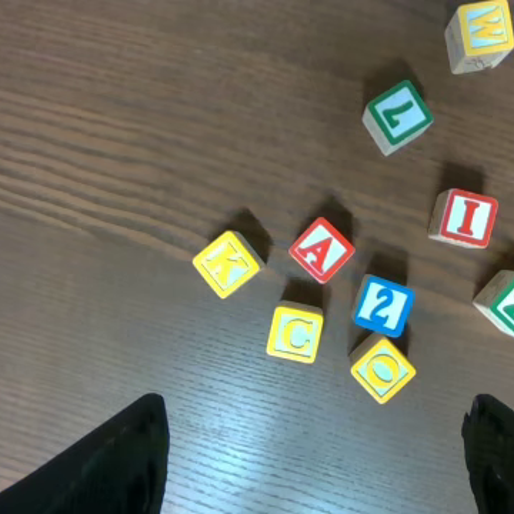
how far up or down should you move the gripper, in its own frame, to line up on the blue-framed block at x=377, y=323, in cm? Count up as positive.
-8.5
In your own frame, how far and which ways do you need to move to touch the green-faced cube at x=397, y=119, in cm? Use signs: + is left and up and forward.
[-5.0, 2.5, 21.1]
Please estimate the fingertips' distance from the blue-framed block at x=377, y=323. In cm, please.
18.5
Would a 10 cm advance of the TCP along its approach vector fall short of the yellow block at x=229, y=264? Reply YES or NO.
YES
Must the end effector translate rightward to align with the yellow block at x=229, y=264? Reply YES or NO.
NO
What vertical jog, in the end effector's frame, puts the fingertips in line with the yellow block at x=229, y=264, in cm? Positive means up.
-5.3
